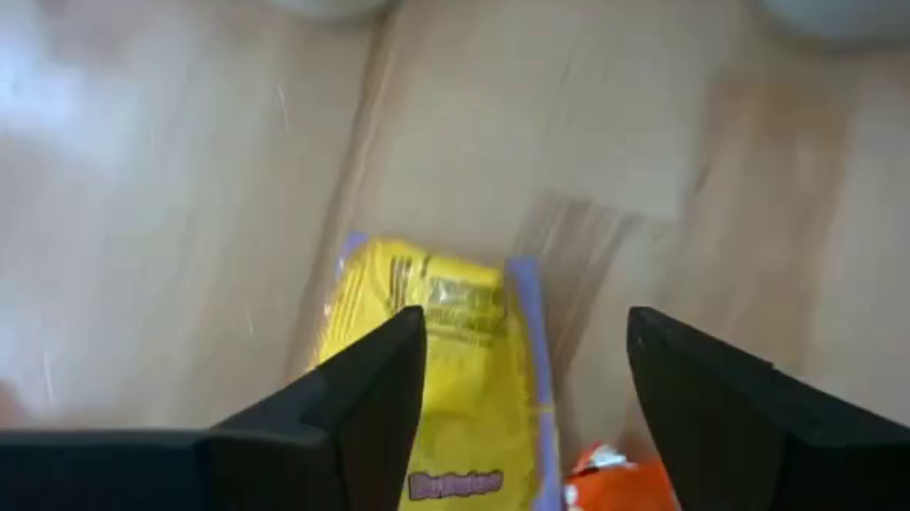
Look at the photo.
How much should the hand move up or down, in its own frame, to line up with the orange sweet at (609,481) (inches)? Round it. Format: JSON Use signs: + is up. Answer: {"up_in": -2}
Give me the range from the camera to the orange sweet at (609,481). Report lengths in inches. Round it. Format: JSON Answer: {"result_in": 5}
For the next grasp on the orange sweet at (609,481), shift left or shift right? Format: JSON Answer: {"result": "right"}
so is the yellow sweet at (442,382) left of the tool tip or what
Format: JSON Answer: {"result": true}
